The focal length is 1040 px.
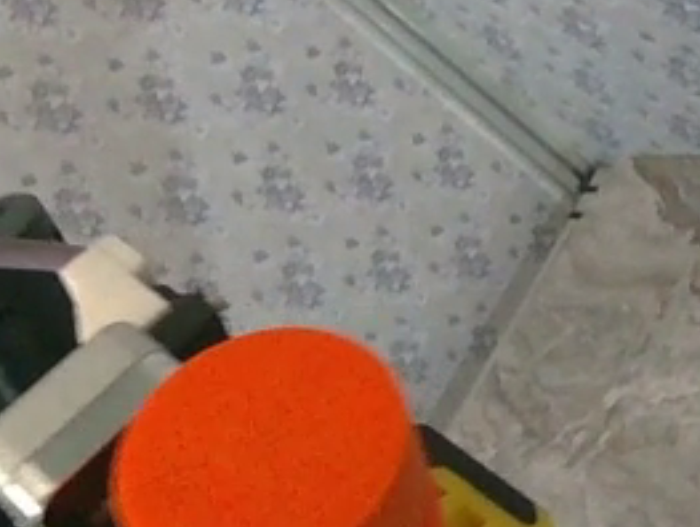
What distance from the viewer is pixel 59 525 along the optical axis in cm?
20.6

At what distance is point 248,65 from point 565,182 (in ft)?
1.098

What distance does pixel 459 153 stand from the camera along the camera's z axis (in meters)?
0.980

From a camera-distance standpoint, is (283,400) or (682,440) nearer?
(283,400)

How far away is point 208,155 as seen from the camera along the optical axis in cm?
88.6

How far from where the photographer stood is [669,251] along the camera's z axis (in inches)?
31.78

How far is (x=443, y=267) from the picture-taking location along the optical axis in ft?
3.230

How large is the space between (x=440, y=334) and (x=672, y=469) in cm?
33.9

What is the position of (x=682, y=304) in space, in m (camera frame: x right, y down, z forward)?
(0.245, 0.029, 0.763)

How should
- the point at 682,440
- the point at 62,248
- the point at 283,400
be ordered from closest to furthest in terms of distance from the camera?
1. the point at 283,400
2. the point at 62,248
3. the point at 682,440

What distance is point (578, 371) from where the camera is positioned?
0.816 metres

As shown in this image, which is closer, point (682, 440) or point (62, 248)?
point (62, 248)

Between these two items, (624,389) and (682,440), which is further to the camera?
(624,389)

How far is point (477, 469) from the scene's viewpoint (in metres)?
0.248

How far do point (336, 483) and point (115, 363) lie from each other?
0.068m

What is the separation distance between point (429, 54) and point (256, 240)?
0.760 ft

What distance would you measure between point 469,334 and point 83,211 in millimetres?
380

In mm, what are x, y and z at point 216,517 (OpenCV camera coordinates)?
(-21, 40, 170)

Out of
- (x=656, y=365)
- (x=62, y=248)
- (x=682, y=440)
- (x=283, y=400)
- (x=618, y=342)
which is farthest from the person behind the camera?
(x=618, y=342)

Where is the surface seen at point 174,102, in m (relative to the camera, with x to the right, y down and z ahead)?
(-0.147, -0.136, 0.869)

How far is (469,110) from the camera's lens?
97.1 cm

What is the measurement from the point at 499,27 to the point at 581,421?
0.323 m

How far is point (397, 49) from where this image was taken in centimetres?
93.6
